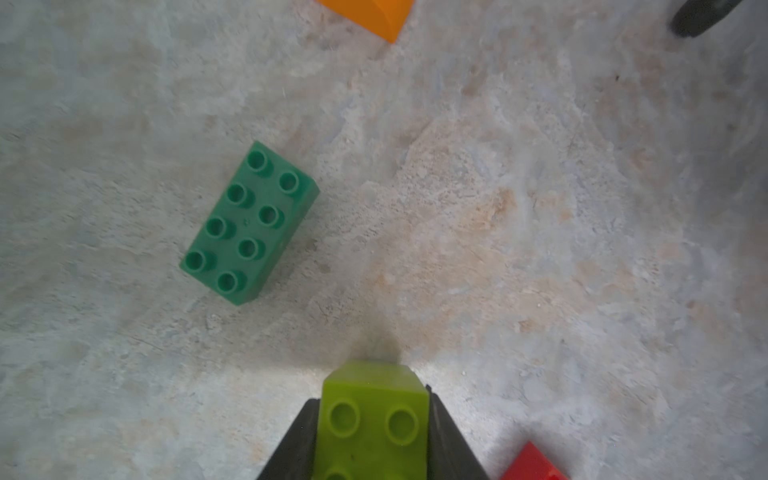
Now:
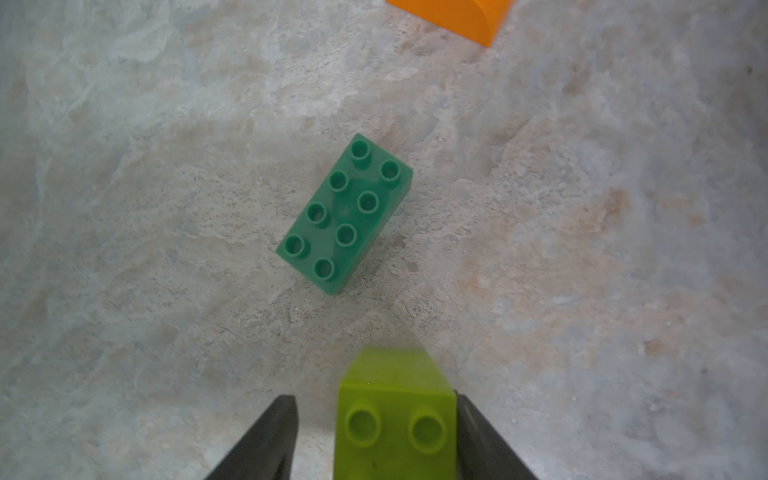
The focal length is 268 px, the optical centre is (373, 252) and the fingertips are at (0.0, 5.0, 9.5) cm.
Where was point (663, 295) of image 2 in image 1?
[536, 282]
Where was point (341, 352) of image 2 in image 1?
[260, 352]
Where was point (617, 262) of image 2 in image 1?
[501, 255]
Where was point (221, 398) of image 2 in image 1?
[144, 406]
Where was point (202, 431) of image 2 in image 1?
[128, 438]
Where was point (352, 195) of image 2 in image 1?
[254, 206]
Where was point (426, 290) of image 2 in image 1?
[338, 289]
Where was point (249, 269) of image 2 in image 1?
[160, 280]
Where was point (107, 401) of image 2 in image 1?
[19, 422]
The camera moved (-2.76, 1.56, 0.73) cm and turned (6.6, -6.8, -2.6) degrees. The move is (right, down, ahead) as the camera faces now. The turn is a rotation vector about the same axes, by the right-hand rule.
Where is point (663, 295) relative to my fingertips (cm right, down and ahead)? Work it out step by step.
Match in image 1: (536, 282)
Lens distortion: small
Corrected for the turn = (536, 282) rotated by (-6.6, 6.8, 2.6) degrees = (585, 327)
Shift in x = 585 - 663 = -78 px
Pixels from centre = 585 - 373 = 212 px
Depth = (focal length × move right - pixels from centre × move ahead) / shift = (268 × (-2.76) - 212 × 0.73) / (-78) = (-739.68 - 154.76) / (-78) = -894.44 / (-78) = 11.5 cm
Right of the camera ≈ 12.5 cm
Down from the camera ≈ 1.7 cm
From the fingertips = (right, down, depth) - fingertips = (12.5, 1.7, 11.5) - (0.0, 5.0, 9.5) = (12.5, -3.3, 2.0) cm
Between the fingers? no
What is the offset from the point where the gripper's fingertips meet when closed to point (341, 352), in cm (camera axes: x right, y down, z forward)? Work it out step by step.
Match in image 1: (260, 352)
Lens distortion: small
Corrected for the turn = (260, 352) rotated by (-6.6, 6.8, 2.6) degrees = (286, 379)
Shift in x = 286 - 341 = -55 px
Pixels from centre = 286 - 373 = -87 px
Depth = (focal length × move right - pixels from centre × move ahead) / shift = (268 × (-2.76) - (-87) × 0.73) / (-55) = (-739.68 - (-63.51)) / (-55) = -676.17 / (-55) = 12.3 cm
Right of the camera ≈ -1.5 cm
Down from the camera ≈ 4.3 cm
From the fingertips = (right, down, depth) - fingertips = (-1.5, 4.3, 12.3) - (0.0, 5.0, 9.5) = (-1.5, -0.7, 2.8) cm
Between the fingers? no
